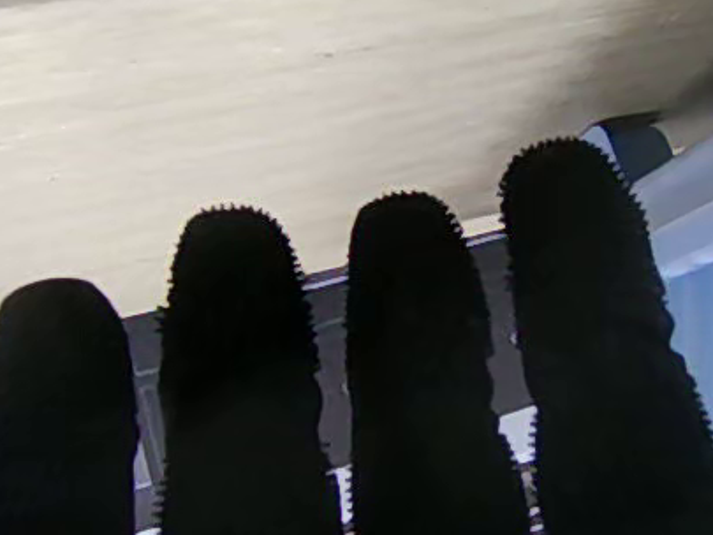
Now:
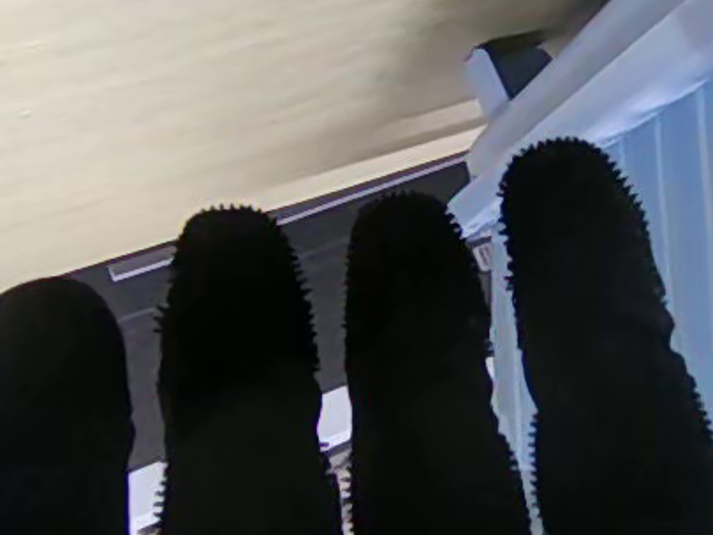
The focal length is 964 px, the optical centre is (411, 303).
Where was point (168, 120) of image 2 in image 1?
[281, 183]
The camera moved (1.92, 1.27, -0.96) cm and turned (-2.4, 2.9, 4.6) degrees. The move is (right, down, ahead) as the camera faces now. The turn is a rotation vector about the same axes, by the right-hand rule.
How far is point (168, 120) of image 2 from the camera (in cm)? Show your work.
Same point in image 1: (281, 183)
Lens distortion: small
Corrected for the turn = (281, 183) rotated by (2.4, -2.9, -4.6) degrees = (219, 154)
Disparity in x = 219 - 168 = 51 px
Pixels from centre = 219 - 411 = -192 px
Depth = (focal length * move right - pixels from centre * move ahead) / disparity = (964 * 1.92 - (-192) * (-0.96)) / 51 = (1850.88 - 184.32) / 51 = 1666.56 / 51 = 32.7 cm
